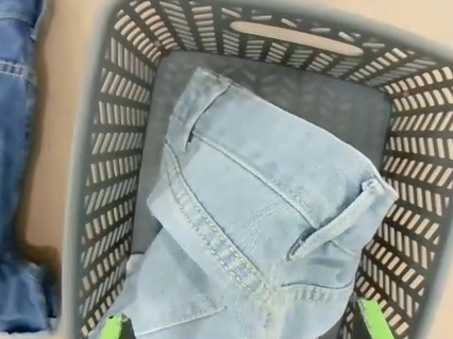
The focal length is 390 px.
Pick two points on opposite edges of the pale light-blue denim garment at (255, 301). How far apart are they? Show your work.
True span ~ 12.0 cm
Opposite edges: (145, 252), (324, 332)
Span in the image = sqrt((324 - 145)**2 + (332 - 252)**2) = 196 px
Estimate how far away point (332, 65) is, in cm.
26.7
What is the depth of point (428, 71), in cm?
22.1
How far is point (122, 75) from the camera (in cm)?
21.8
